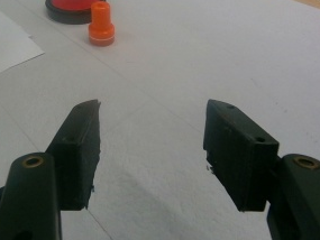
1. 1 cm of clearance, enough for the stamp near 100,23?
No
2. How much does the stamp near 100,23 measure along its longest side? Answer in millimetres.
~40 mm
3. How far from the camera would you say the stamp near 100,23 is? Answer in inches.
~9.0 in
